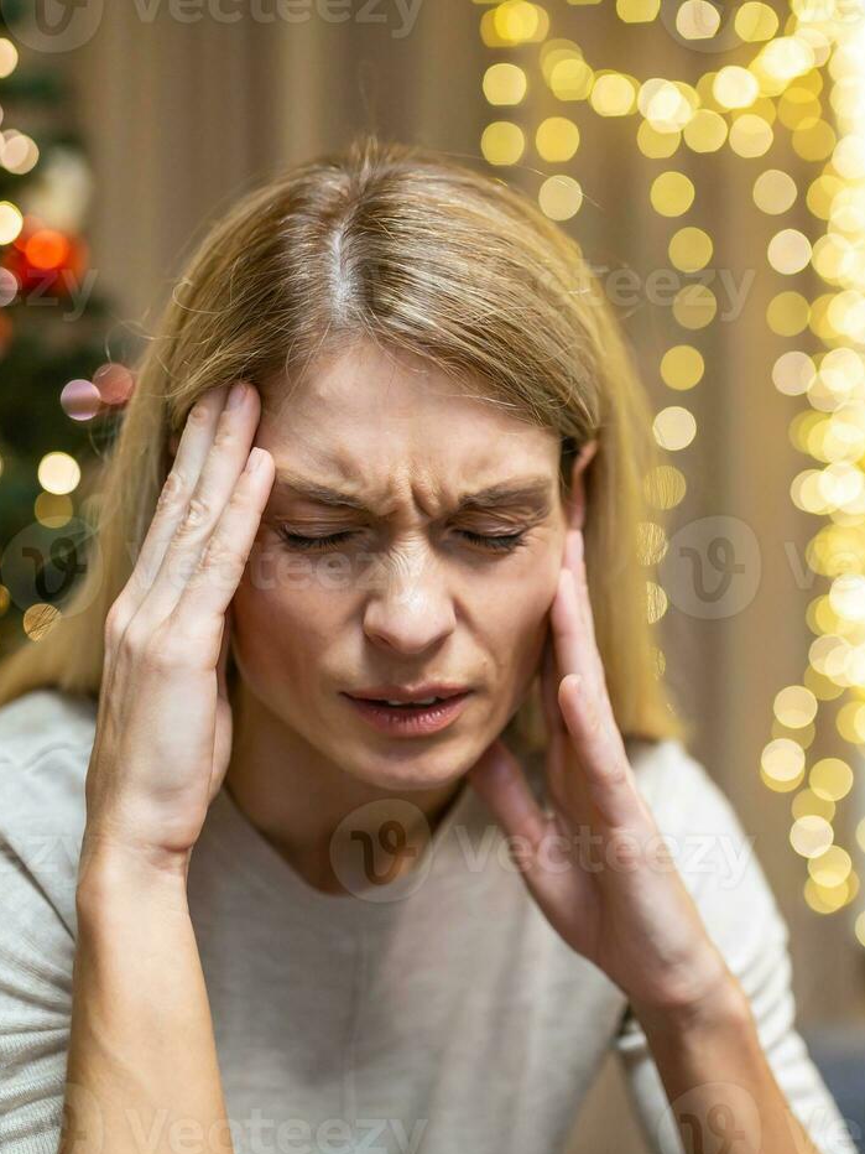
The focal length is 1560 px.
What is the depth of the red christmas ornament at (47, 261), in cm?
219.7
